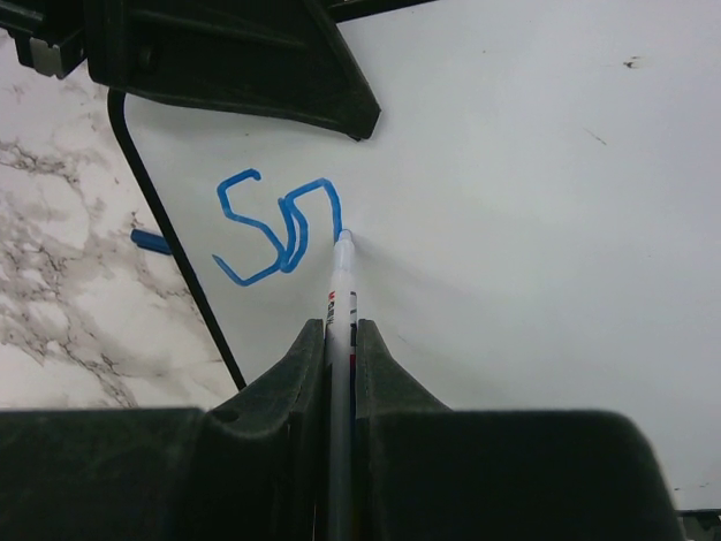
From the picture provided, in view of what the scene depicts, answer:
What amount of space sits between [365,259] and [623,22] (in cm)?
11.9

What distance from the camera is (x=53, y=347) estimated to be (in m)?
0.379

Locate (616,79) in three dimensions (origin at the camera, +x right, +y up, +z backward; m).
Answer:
(0.084, 0.062, -0.146)

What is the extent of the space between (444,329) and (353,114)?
104 millimetres

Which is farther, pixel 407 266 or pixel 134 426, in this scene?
pixel 407 266

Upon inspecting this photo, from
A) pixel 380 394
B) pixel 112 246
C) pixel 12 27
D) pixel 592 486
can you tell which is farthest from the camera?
pixel 112 246

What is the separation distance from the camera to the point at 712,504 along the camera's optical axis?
260mm

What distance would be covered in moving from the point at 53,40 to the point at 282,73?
0.060m

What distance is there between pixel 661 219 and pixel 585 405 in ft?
0.345

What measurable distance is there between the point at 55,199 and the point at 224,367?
213 mm

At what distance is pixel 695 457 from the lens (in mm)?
241

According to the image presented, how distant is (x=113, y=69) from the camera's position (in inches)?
4.93

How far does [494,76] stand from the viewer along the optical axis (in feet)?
0.488

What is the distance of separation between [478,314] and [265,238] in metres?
0.098

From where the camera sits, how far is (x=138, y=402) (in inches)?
14.22

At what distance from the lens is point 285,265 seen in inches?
7.66

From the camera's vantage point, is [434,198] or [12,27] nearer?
[12,27]

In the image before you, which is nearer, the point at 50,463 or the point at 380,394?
the point at 50,463

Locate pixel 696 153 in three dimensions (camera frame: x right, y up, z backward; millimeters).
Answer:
(118, 41, -157)

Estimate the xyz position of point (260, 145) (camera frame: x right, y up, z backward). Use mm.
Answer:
(-37, 46, -167)

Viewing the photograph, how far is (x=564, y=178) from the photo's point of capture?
16.4 centimetres

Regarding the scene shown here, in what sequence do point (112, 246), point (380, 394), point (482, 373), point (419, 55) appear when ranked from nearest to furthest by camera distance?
1. point (380, 394)
2. point (419, 55)
3. point (482, 373)
4. point (112, 246)

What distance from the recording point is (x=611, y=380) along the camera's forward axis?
0.216 meters
